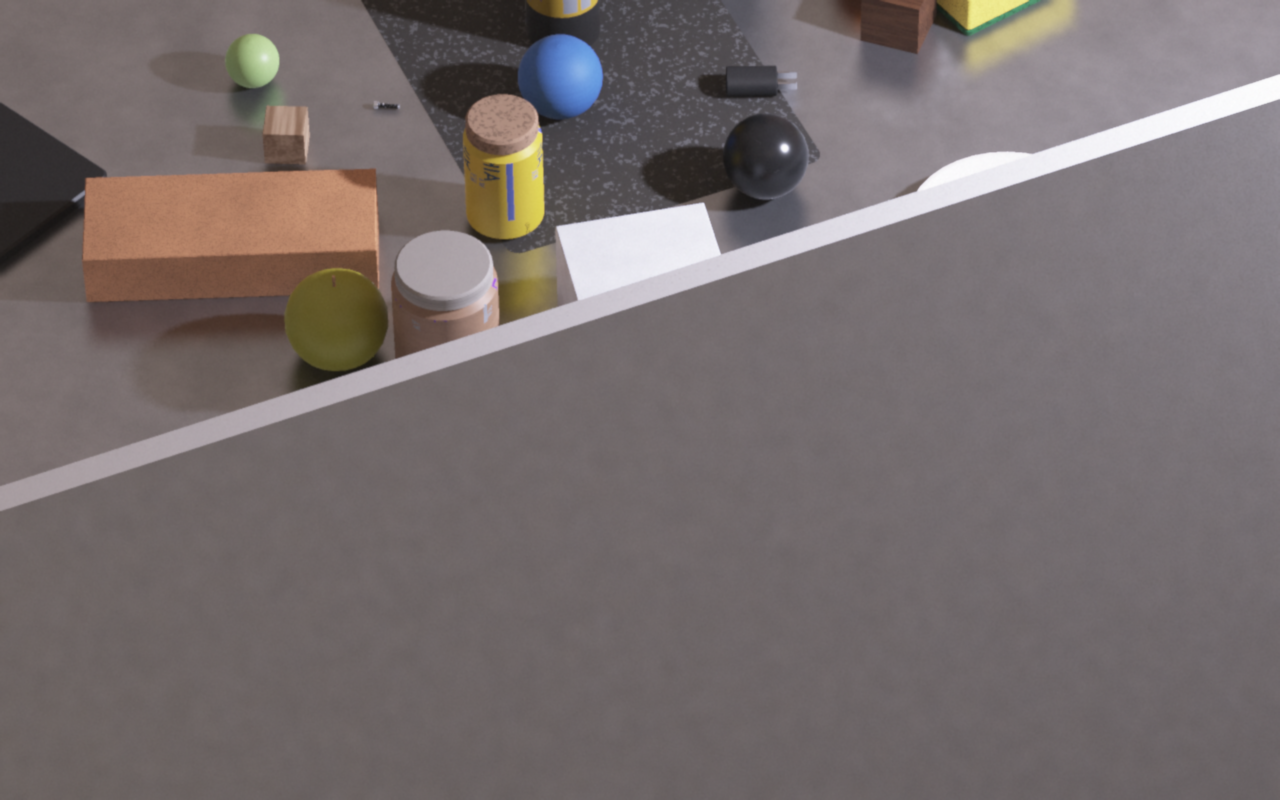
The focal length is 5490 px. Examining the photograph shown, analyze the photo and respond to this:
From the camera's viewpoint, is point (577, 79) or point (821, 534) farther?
point (577, 79)

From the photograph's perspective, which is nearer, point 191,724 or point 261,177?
point 191,724

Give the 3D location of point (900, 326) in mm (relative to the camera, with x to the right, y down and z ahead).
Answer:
(175, -49, 3695)

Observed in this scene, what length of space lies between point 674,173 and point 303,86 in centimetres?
31.2

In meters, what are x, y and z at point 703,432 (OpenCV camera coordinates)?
(0.043, 0.022, 3.685)

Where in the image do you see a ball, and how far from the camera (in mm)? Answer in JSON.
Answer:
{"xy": [252, 60], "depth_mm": 4341}

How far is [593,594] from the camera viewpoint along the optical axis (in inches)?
147.81

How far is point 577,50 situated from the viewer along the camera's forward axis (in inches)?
169.51

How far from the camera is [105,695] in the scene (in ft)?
11.855

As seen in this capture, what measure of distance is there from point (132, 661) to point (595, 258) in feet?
2.140

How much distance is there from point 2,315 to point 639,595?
0.676m

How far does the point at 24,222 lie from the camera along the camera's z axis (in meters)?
4.253

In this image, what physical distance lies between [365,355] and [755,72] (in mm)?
436

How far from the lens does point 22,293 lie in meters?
4.217

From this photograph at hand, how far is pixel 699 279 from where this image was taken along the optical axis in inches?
141.14

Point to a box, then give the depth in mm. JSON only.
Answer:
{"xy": [226, 233], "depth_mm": 4194}

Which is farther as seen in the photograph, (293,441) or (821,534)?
(821,534)

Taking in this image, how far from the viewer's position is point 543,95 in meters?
4.303

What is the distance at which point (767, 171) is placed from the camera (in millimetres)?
4235
